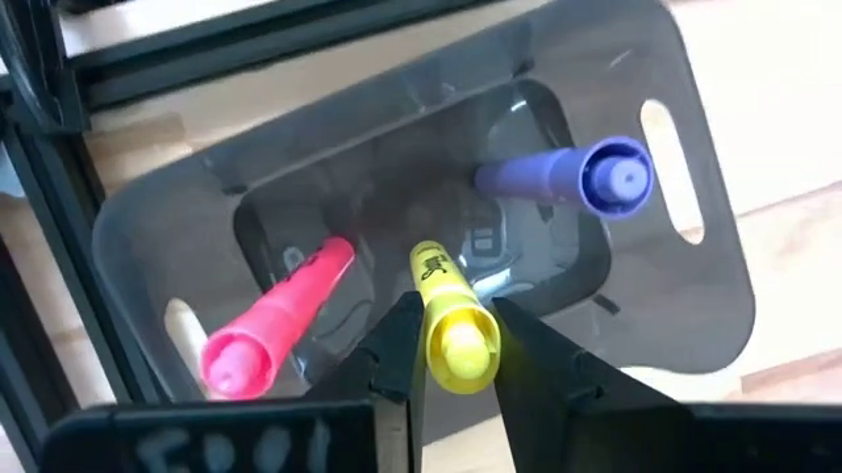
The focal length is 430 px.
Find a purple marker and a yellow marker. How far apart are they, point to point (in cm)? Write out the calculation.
Purple marker: pixel (597, 176), depth ≈ 9.8 cm
Yellow marker: pixel (461, 326), depth ≈ 9.0 cm
Offset in the image plane ≈ 4.6 cm
Depth offset = 9.8 - 9.0 = 0.8 cm
Straight-line distance = √(offset in the image plane² + depth offset²) = √(4.6² + 0.8²) = 4.7 cm
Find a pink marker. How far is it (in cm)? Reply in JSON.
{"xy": [246, 348], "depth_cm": 10.0}
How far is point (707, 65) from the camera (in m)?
0.213
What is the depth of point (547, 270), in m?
0.225
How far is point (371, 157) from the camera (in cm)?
21.1
